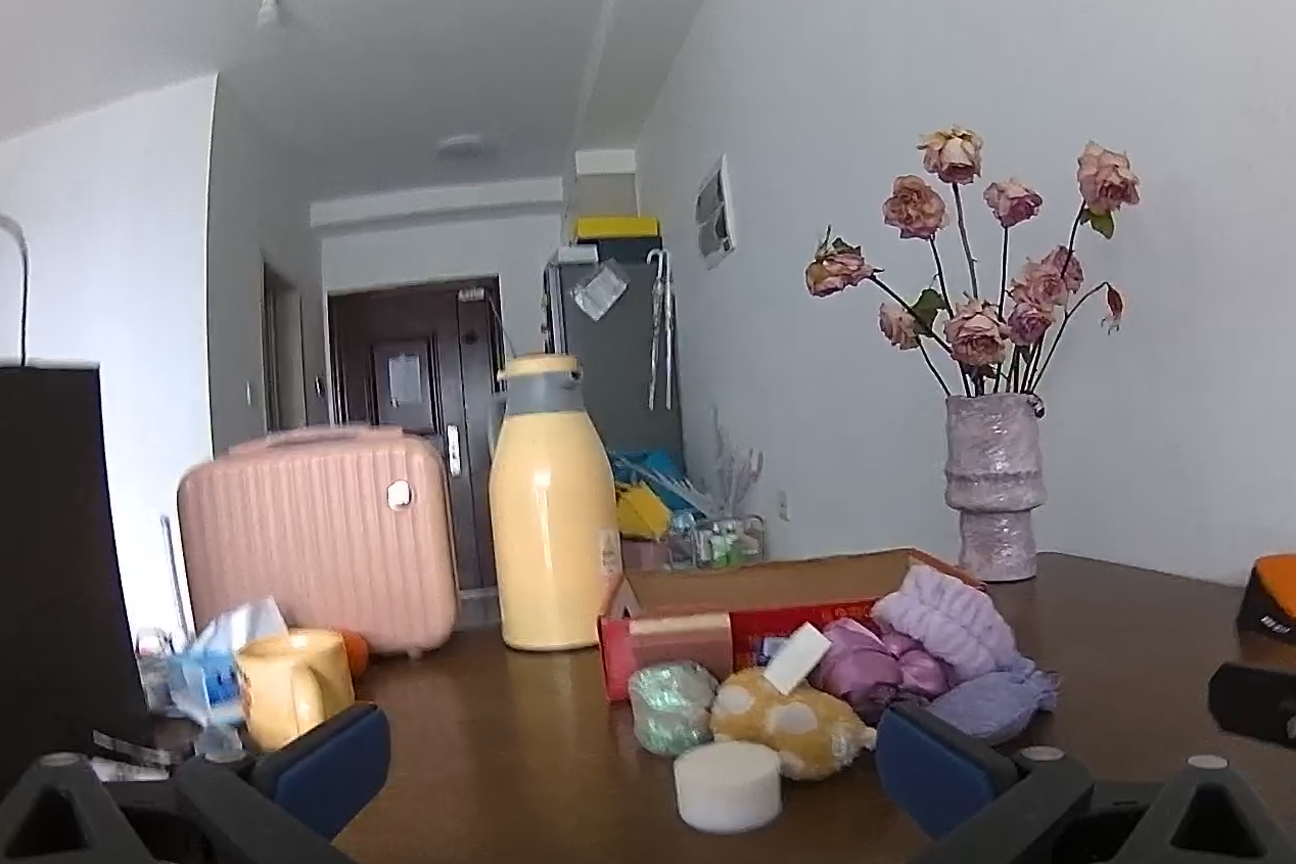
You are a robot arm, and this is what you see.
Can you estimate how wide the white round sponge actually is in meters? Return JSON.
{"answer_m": 0.057}

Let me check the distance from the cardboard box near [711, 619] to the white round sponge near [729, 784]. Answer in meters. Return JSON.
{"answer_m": 0.154}

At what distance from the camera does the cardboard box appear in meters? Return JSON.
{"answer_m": 0.527}

